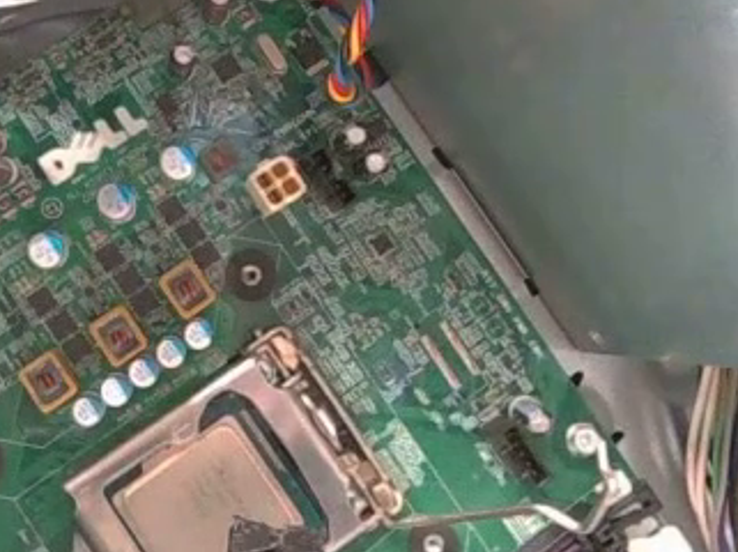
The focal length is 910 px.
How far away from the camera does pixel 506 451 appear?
0.218m

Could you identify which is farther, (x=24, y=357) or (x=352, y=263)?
(x=352, y=263)

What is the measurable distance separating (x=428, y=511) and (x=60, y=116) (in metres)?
0.127

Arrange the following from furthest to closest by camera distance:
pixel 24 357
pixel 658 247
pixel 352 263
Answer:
pixel 352 263
pixel 24 357
pixel 658 247

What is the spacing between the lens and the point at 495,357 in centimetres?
22.9

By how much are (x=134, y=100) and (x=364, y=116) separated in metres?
0.056

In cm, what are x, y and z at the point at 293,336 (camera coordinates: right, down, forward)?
(-1.8, 1.4, 21.2)

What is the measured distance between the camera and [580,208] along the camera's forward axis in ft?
0.637

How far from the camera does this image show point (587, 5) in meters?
0.148

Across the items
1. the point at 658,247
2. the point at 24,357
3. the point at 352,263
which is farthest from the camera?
the point at 352,263

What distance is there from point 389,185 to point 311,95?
0.029 meters

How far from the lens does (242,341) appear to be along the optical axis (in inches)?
8.40

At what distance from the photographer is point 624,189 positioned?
17.5 cm

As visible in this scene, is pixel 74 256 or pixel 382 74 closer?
pixel 74 256

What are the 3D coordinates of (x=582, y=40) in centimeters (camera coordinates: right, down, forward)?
(3.5, -3.9, 15.5)

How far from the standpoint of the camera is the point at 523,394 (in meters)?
0.230

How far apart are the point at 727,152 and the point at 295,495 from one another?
119mm

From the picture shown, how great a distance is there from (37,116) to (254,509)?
103 mm

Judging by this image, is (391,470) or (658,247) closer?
(658,247)

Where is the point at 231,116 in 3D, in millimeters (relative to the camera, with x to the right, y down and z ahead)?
(-33, -38, 215)

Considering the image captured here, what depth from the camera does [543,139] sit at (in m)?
0.188

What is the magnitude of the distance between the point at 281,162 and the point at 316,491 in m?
0.075

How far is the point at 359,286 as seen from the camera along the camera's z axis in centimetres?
22.1
